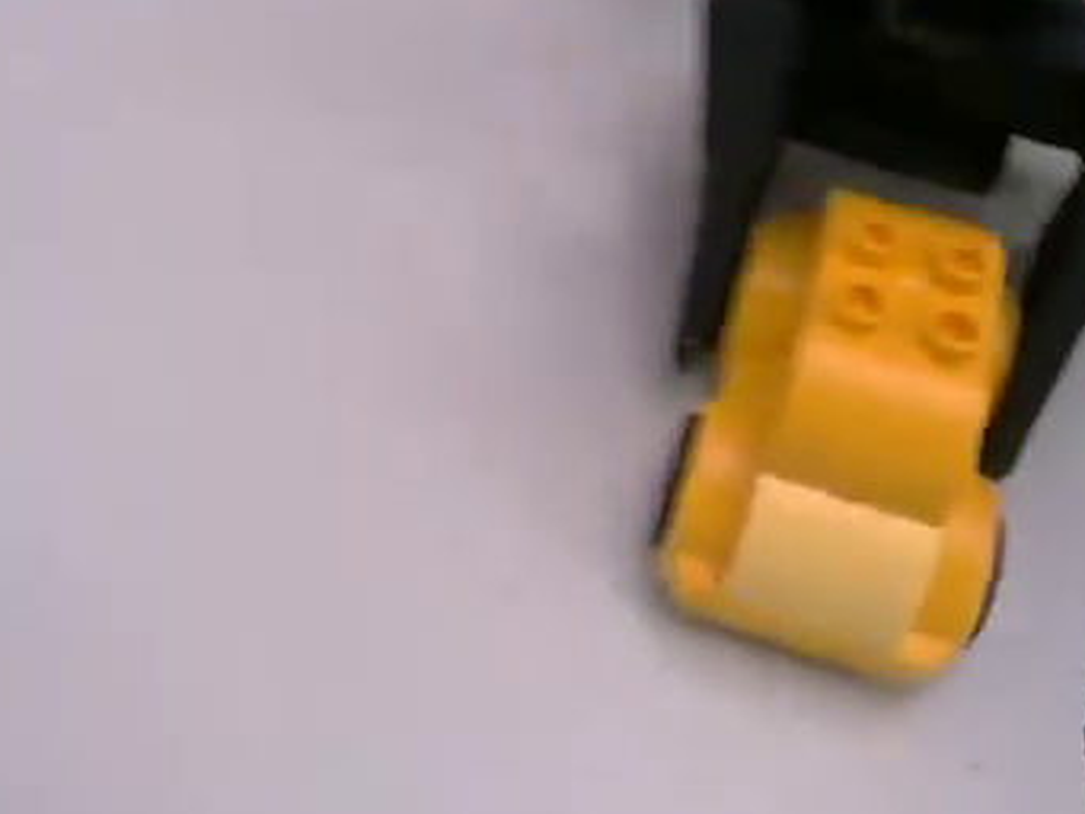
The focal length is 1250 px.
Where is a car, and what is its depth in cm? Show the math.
Position in the image: (875, 355)
Edge pixels: (798, 656), (925, 207)
Apparent span = √((925 - 798)² + (656 - 207)²) = 467 px
Physical span ≈ 8.9 cm
Depth = focal length × physical span / apparent span = 1250 × 8.9 / 467 = 23.8 cm
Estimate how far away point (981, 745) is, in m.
0.23
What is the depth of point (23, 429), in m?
0.26
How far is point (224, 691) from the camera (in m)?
0.23
